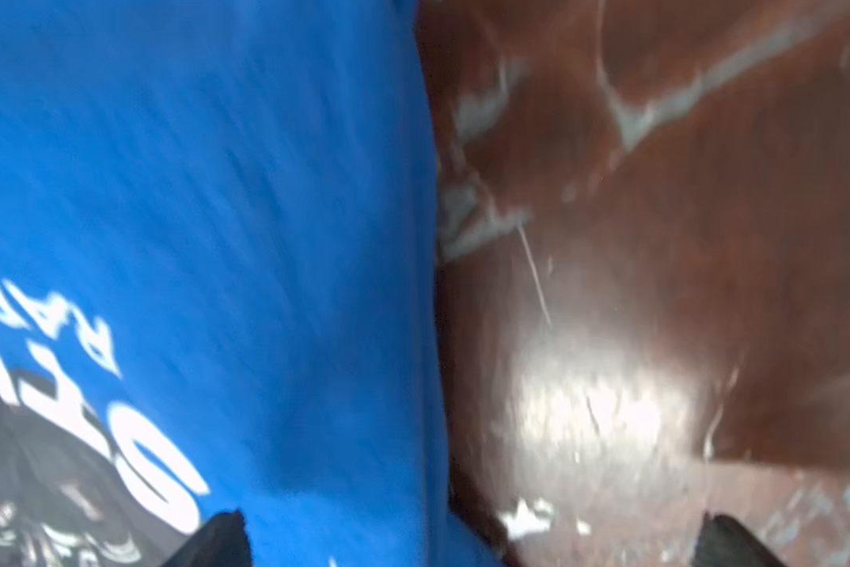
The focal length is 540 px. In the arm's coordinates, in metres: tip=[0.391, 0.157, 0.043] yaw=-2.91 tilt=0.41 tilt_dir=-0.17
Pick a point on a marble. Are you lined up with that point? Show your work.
Marble: at (829, 32)
Spot straight below the gripper: (511, 427)
Error right in the picture ≈ 0.047 m
Error up in the picture ≈ 0.079 m
Picture right, in the arm's axes = (cos(yaw), sin(yaw)) = (cos(-2.91), sin(-2.91)) = (-0.973, -0.230)
Picture up, in the arm's axes = (-sin(yaw), cos(yaw)) = (0.230, -0.973)
Move = error right · picture right + error up · picture up = 0.047 · (-0.973, -0.230) + 0.079 · (0.230, -0.973) = (-0.028, -0.088) m
Goal = tip + move = (0.391, 0.157) + (-0.028, -0.088) = (0.363, 0.069) m
Distance to move = √((-0.028)² + (-0.088)²) = 0.092 m
Lined up (within 0.02 m)? 0.092 ≥ 0.02, so no
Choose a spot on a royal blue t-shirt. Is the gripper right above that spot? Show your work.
Royal blue t-shirt: at (81, 164)
Spot straight below the gripper: (511, 427)
Error right in the picture ≈ -0.063 m
Error up in the picture ≈ 0.059 m
Picture right, in the arm's axes = (cos(yaw), sin(yaw)) = (cos(-2.91), sin(-2.91)) = (-0.973, -0.230)
Picture up, in the arm's axes = (-sin(yaw), cos(yaw)) = (0.230, -0.973)
Move = error right · picture right + error up · picture up = -0.063 · (-0.973, -0.230) + 0.059 · (0.230, -0.973) = (0.075, -0.043) m
Goal = tip + move = (0.391, 0.157) + (0.075, -0.043) = (0.466, 0.114) m
Distance to move = √(0.075² + (-0.043)²) = 0.086 m
Lined up (within 0.02 m)? 0.086 ≥ 0.02, so no
